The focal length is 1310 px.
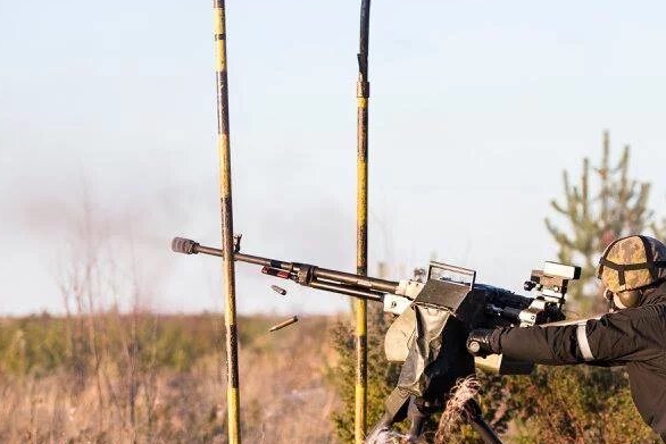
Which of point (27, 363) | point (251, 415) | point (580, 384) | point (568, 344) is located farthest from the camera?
point (27, 363)

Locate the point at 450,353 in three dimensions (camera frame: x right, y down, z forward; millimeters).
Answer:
(512, 574, 5689)

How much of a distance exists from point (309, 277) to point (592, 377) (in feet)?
8.31

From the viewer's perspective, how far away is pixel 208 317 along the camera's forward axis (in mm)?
28467

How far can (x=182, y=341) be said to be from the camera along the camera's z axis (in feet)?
68.8

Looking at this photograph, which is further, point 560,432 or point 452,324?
point 560,432

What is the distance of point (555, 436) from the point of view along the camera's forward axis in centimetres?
762

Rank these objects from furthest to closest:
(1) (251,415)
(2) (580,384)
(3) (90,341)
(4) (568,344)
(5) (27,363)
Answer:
(5) (27,363), (1) (251,415), (3) (90,341), (2) (580,384), (4) (568,344)

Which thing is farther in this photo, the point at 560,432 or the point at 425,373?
the point at 560,432

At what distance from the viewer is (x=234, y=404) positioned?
5731 mm

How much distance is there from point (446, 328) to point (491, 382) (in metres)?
2.07

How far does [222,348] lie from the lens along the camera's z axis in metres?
17.0

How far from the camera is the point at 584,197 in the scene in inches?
651

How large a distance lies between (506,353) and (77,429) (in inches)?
189

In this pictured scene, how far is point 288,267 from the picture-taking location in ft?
20.6

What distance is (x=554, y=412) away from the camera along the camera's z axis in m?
7.62

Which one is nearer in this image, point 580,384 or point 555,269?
point 555,269

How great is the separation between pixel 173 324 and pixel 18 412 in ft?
48.1

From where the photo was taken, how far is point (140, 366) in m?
10.7

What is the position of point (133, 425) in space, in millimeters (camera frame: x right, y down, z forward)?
(-1420, 1451, 9387)

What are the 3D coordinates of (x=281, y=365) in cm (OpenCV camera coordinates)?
(-74, 205, 1874)

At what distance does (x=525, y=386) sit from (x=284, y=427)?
3.70m

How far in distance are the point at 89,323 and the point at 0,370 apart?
21.6 feet
